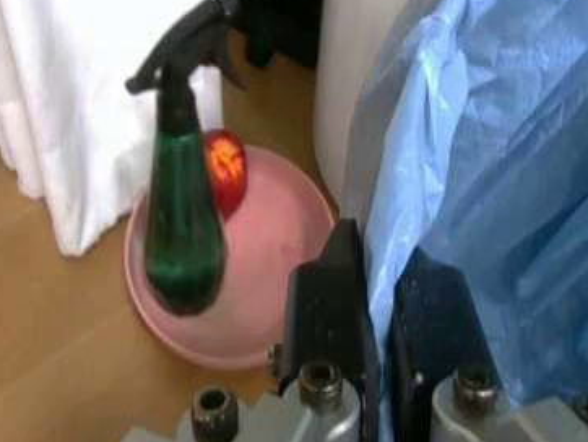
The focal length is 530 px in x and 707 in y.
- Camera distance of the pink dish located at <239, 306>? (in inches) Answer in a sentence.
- The picture puts the pink dish located at <239, 306> at a depth of 21.1 inches.
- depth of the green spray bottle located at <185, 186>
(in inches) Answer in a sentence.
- As far as I can tell, the green spray bottle located at <185, 186> is 18.1 inches from the camera.
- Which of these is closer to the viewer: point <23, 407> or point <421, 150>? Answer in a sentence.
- The nearer to the camera, of point <23, 407> and point <421, 150>, is point <421, 150>.
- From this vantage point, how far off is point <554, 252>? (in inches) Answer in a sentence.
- In camera coordinates, point <554, 252> has a depth of 8.3 inches.
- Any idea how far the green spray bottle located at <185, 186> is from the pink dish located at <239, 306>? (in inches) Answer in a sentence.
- A straight line from the green spray bottle located at <185, 186> to the pink dish located at <239, 306> would be 4.8 inches long.
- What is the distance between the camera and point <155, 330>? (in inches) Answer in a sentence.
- Point <155, 330> sits 19.7 inches from the camera.
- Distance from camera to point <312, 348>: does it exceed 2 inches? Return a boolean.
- True
